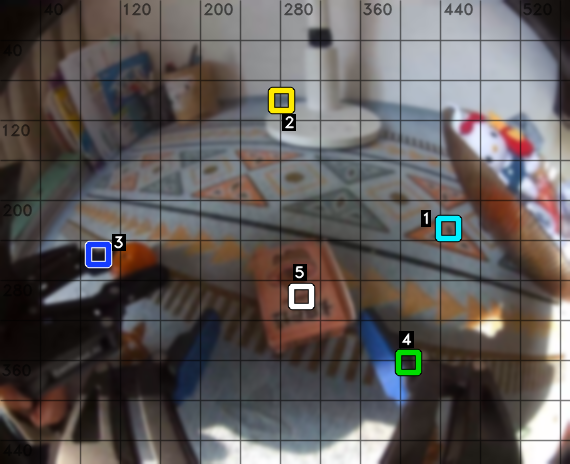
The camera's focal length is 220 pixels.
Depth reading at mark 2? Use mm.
338

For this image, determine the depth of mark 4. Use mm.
67

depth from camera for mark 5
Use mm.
112

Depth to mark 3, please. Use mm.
124

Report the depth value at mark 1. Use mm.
151

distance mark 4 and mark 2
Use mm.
426

